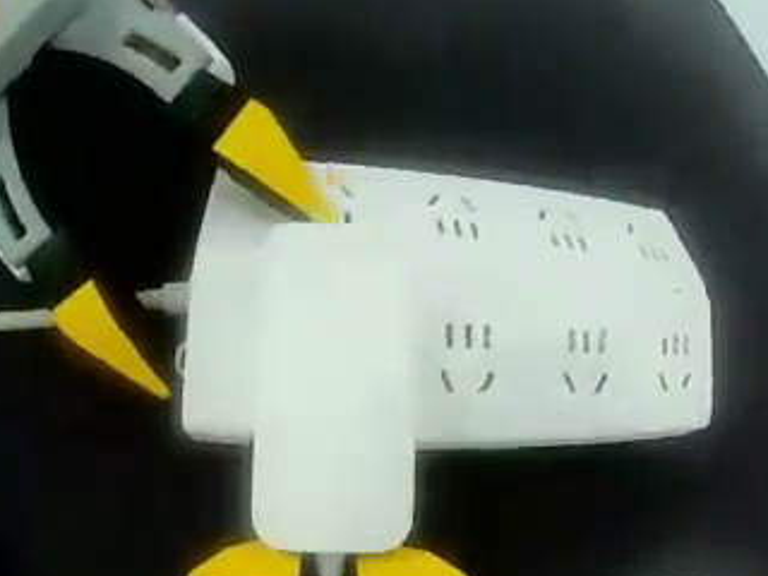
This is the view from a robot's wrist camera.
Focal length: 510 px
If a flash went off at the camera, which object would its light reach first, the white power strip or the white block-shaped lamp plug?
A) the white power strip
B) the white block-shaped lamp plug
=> B)
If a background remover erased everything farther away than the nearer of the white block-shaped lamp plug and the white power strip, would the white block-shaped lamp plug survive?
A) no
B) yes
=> B)
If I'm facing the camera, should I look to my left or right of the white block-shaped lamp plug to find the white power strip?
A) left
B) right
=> A)
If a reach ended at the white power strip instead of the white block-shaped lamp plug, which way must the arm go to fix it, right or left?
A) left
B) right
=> A)
